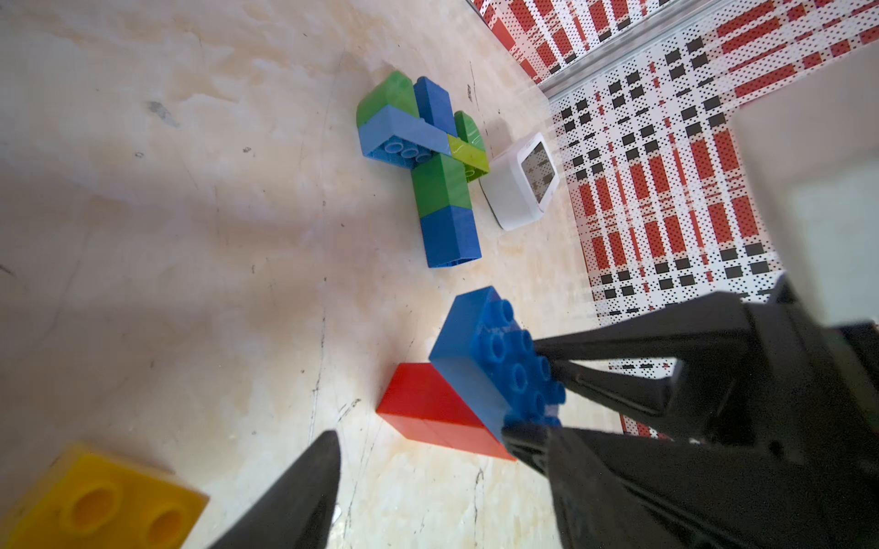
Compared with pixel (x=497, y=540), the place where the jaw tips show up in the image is higher.
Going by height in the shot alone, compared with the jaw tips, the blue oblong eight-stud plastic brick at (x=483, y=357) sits higher.
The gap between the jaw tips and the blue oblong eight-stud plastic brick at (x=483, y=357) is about 29 mm.
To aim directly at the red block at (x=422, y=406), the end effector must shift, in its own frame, down.
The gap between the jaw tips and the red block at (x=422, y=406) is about 73 mm.
